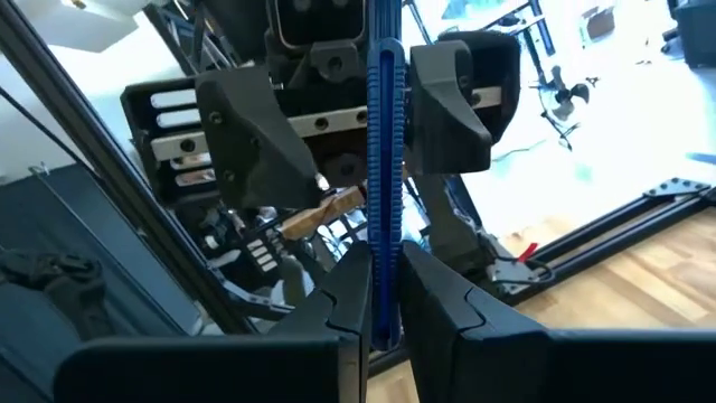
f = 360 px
**Distance of the surface at (668, 136) from the lens?**
7.4 ft

**Compute the depth of the surface at (455, 129) in camera coordinates.**
0.4 ft

**In this image, is the surface at (516, 190) over 19 ft away from the camera?**
no

**Depth-wise, the surface at (498, 122) or the surface at (590, 53): which comes first?**
the surface at (498, 122)

**depth of the surface at (616, 207)**
2.1 ft

**how far is the surface at (578, 153) from the surface at (668, 136) in real life**
1.6 ft

